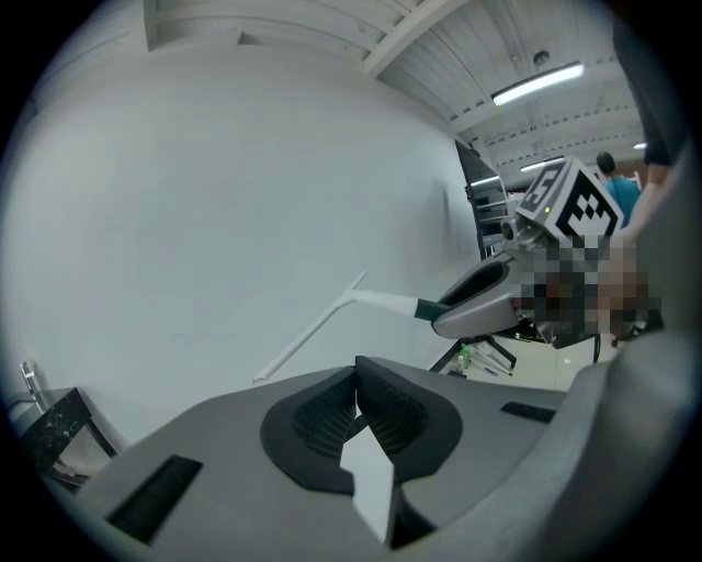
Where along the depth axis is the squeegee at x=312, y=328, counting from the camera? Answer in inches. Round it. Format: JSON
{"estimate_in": 26}

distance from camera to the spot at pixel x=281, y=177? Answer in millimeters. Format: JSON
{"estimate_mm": 620}

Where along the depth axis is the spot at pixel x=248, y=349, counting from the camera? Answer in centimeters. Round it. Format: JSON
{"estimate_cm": 56}

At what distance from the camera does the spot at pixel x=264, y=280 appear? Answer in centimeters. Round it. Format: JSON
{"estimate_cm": 60}

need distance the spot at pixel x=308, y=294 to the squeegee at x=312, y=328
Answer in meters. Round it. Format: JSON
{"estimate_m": 0.14}

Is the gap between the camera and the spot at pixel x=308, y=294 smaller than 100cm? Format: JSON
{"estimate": true}

